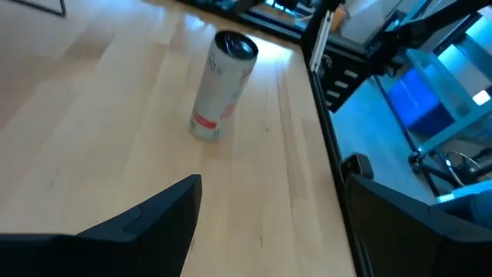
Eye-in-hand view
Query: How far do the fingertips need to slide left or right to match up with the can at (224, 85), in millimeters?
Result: left by 40 mm
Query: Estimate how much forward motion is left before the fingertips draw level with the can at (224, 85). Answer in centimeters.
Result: 21.1 cm
